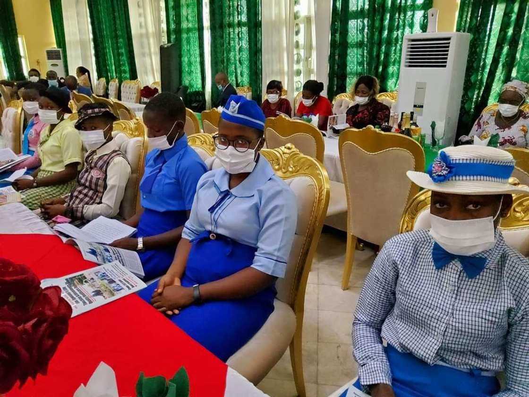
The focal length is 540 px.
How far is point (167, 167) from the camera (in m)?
2.02
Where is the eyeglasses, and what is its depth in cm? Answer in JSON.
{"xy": [234, 142], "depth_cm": 171.6}
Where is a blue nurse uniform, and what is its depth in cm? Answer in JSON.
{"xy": [234, 251], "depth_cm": 165.8}
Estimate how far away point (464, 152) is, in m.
1.27
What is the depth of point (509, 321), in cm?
127.3
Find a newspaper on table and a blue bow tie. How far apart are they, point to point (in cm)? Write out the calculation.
Newspaper on table: pixel (96, 287), depth ≈ 147.9 cm
Blue bow tie: pixel (464, 261), depth ≈ 131.2 cm
Gap in the image plane ≈ 95.7 cm
Depth gap = 147.9 - 131.2 = 16.7 cm
Total distance = sqrt(gap in the image plane^2 + depth gap^2) = sqrt(95.7^2 + 16.7^2) = 97.1 cm
